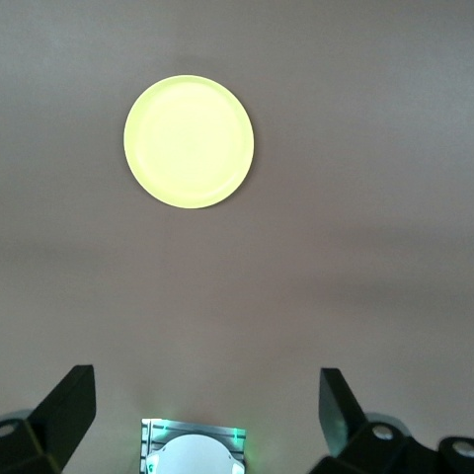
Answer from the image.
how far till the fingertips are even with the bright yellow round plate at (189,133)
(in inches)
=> It's 16.2 in.
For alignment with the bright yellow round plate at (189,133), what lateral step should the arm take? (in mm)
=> For the bright yellow round plate at (189,133): 54 mm left.
